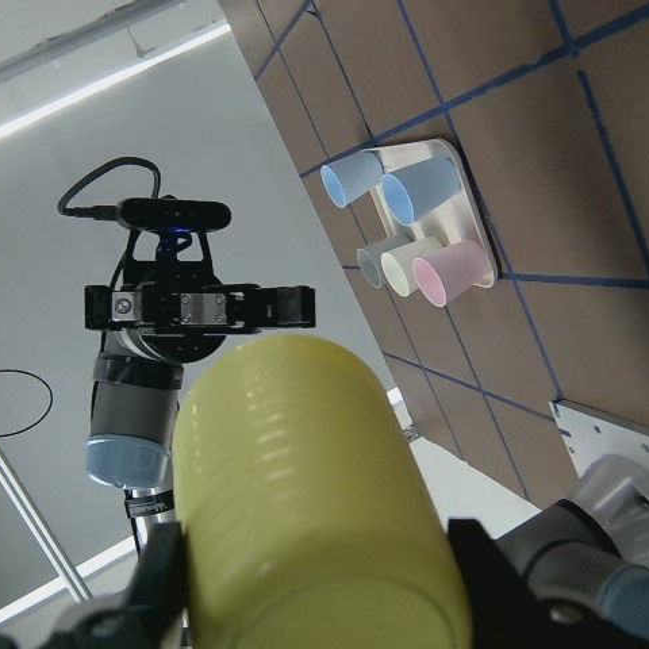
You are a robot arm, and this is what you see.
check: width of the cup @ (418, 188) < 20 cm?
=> yes
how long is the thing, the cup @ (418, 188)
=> 10.1 cm
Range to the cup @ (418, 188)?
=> 81.3 cm
